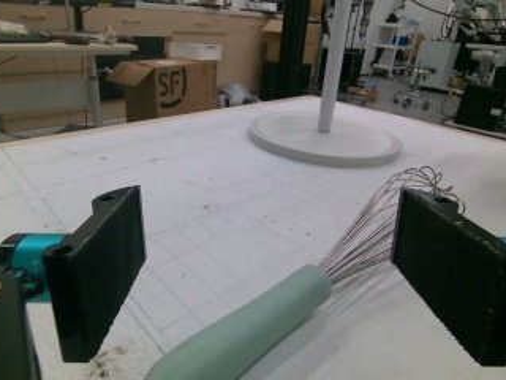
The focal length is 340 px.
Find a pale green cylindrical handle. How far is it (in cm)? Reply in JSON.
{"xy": [214, 357], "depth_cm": 14.6}
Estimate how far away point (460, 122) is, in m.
2.56
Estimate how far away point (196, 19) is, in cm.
274.1
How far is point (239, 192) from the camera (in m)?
0.33
